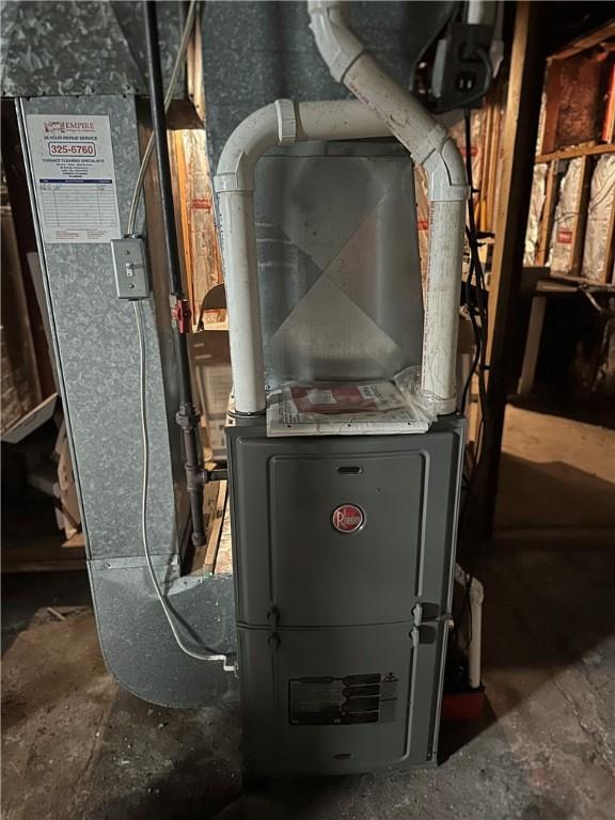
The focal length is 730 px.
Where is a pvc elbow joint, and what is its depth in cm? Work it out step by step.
Position in the image: (254, 144)
Edges: (215, 190), (292, 100)
Span in pixels = sqrt((292 - 215)**2 + (190 - 100)**2) = 118 px
Physical span ~ 21.2 cm
Distance from the camera = focal length * physical span / span in pixels = 730 * 21.2 / 118 = 131.2 cm
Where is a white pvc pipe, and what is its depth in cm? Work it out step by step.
Position in the image: (241, 217)
Edges: (235, 409), (295, 104)
Span in pixels = sqrt((295 - 235)**2 + (409 - 104)**2) = 311 px
Physical span ~ 56.9 cm
Distance from the camera = focal length * physical span / span in pixels = 730 * 56.9 / 311 = 133.6 cm
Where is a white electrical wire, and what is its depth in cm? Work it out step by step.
Position in the image: (145, 491)
Edges: (132, 302), (184, 651)
Span in pixels = sqrt((184 - 132)**2 + (651 - 302)**2) = 353 px
Physical span ~ 85.2 cm
Distance from the camera = focal length * physical span / span in pixels = 730 * 85.2 / 353 = 176.2 cm
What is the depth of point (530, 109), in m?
2.15
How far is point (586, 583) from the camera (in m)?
2.43
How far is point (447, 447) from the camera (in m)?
1.45
